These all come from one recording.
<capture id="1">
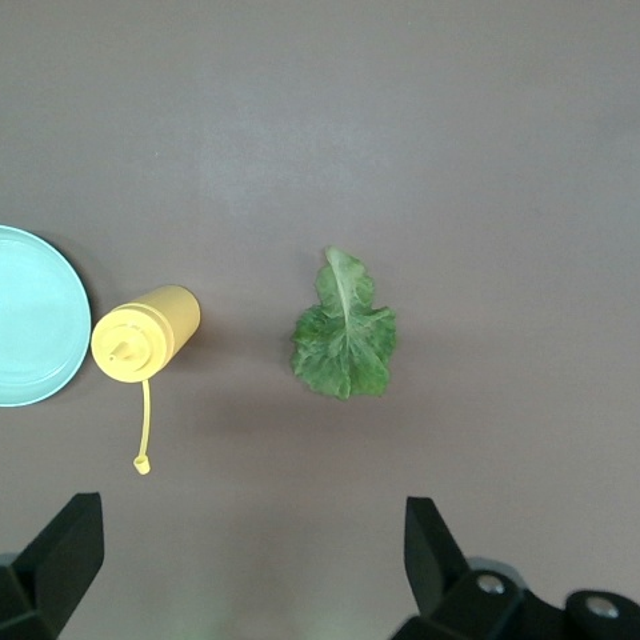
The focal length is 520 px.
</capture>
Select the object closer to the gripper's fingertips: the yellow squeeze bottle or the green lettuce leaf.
yellow squeeze bottle
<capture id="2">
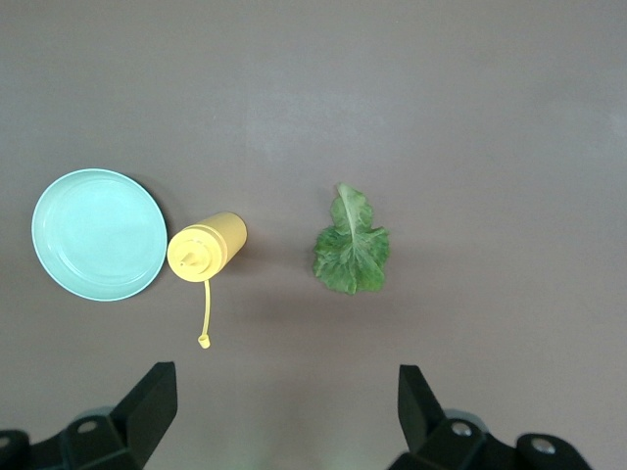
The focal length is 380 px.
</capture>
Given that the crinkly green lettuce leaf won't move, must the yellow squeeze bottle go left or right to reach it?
right
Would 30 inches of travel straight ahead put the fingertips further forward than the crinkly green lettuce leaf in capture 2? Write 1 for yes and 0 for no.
1
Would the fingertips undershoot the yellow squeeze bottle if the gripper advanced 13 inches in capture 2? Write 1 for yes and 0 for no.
0
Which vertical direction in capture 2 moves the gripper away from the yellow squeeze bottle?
down
